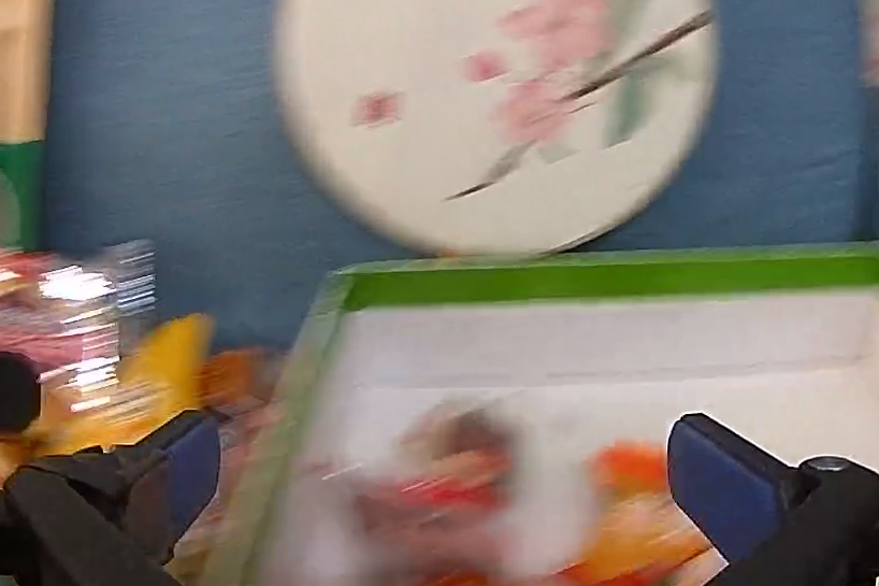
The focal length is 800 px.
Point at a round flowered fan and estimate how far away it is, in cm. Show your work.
Position in the image: (499, 37)
Edge pixels: (275, 42), (716, 42)
Size in the image = 716 − 275 = 441 px
Actual size ≈ 20.7 cm
Depth = focal length × actual size ÷ size in the image = 800 × 20.7 ÷ 441 = 37.6 cm
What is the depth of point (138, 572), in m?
0.07
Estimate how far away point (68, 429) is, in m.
0.31
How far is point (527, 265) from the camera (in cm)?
37.5
